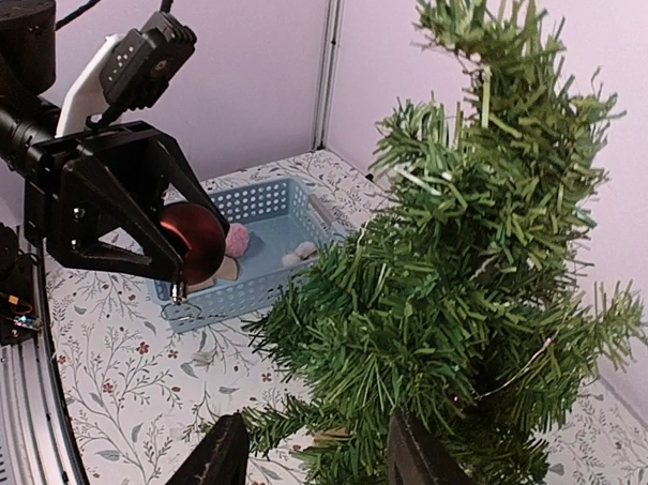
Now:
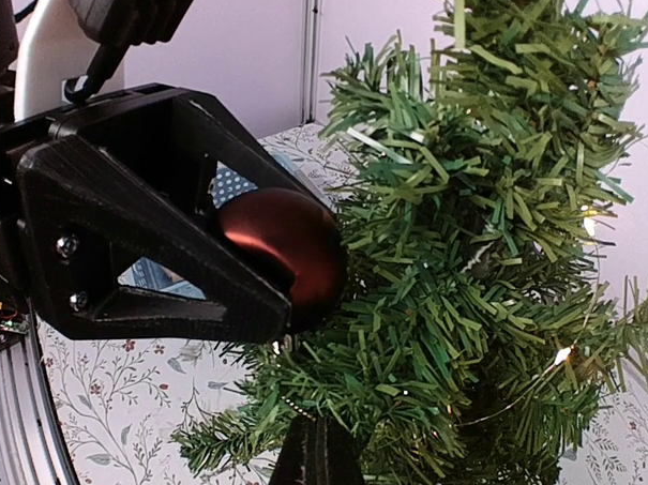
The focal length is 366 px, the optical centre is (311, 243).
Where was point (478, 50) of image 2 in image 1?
[492, 118]
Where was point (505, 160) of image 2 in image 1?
[506, 195]
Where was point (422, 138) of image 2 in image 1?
[450, 177]
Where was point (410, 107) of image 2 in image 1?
[442, 154]
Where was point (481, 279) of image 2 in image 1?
[485, 285]
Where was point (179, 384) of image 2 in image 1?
[191, 388]
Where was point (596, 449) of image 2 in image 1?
[582, 465]
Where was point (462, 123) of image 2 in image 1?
[478, 167]
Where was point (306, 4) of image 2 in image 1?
[325, 37]
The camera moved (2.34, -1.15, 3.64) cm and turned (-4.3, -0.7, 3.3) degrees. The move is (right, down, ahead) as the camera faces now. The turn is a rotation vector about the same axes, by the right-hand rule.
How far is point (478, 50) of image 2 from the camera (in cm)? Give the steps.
Same point in image 1: (492, 118)
Lens distortion: too large to triangulate
Depth by eye ≈ 7.2 cm
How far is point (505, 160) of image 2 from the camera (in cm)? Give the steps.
Same point in image 1: (506, 195)
Lens distortion: too large to triangulate
Depth by eye ≈ 8.3 cm
